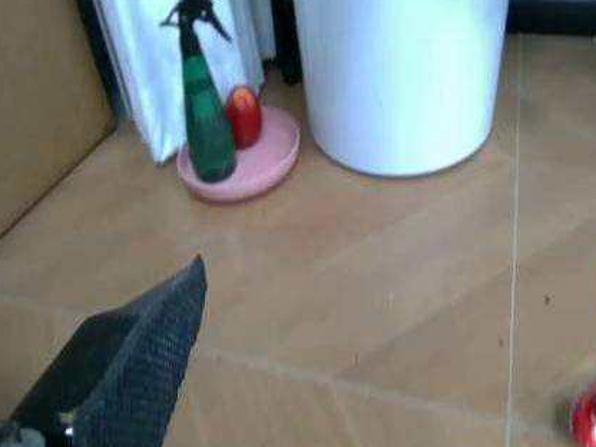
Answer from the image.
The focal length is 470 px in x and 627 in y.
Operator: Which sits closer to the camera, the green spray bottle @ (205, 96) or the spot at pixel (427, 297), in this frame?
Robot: the spot at pixel (427, 297)
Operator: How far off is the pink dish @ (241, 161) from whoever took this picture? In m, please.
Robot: 0.842 m
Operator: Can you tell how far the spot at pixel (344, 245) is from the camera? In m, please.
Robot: 0.673 m
